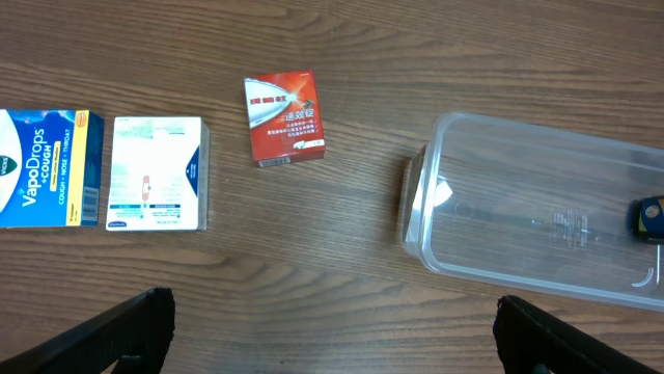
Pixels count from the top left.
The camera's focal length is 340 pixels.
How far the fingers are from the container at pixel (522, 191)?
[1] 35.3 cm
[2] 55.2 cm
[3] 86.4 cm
1
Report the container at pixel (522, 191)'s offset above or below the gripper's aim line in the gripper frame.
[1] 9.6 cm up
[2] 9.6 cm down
2
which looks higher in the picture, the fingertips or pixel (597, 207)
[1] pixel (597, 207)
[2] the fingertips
1
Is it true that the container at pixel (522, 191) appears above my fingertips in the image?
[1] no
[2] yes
2
